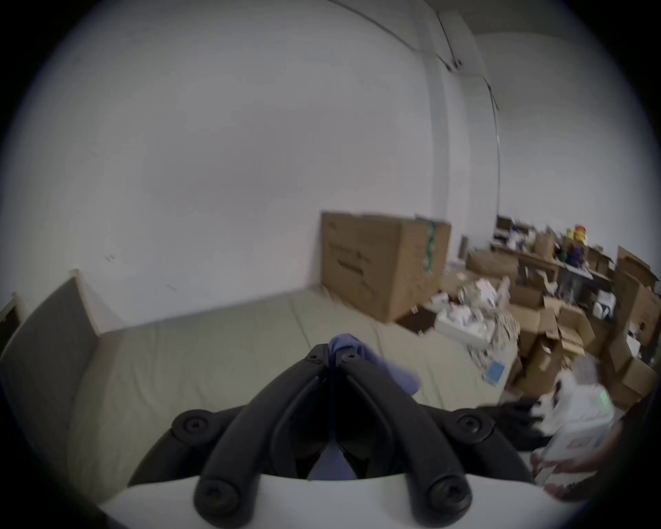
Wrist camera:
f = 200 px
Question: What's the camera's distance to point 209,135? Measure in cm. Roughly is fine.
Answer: 71 centimetres

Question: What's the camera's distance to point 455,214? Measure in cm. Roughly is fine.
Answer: 191 centimetres

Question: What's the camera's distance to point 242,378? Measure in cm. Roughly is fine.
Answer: 54 centimetres

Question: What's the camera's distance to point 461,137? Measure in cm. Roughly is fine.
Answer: 166 centimetres

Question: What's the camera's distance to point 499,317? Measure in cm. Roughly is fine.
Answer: 70 centimetres

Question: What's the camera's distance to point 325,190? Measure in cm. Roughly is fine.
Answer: 121 centimetres

